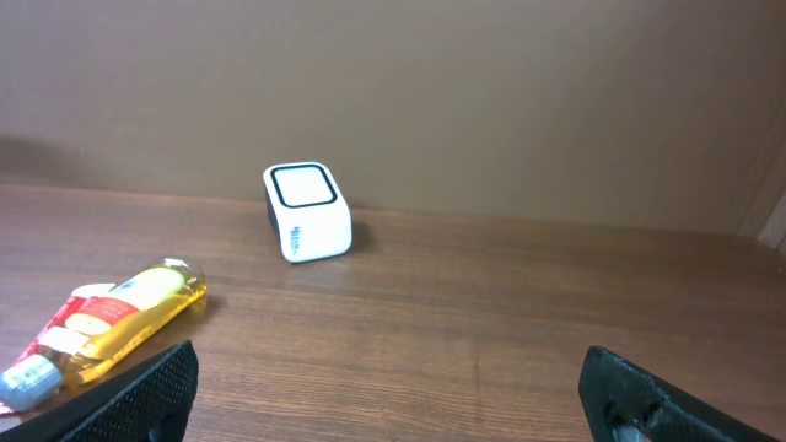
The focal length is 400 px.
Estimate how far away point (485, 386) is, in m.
0.325
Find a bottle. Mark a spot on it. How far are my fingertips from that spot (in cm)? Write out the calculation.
Where the fingertips would meet: at (388, 365), depth ≈ 9.5 cm
Bottle: at (96, 333), depth ≈ 30.5 cm
Ahead = object depth - fingertip depth = 30.5 - 9.5 = 21.0 cm
Right of the fingertips ≈ -22.6 cm
Down from the fingertips ≈ 5.3 cm
Total distance = √(ahead² + right² + down²) = √(21.0² + (-22.6)² + 5.3²) = 31.3 cm
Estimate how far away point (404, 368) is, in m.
0.337
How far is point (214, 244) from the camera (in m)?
0.511
